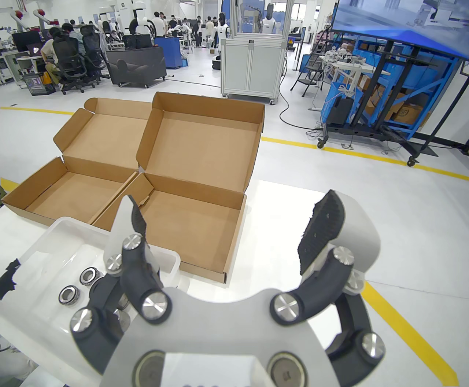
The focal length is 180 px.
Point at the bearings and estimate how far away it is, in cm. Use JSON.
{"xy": [89, 275], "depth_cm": 36.6}
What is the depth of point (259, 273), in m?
0.384
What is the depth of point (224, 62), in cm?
255.3
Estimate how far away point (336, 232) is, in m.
0.076
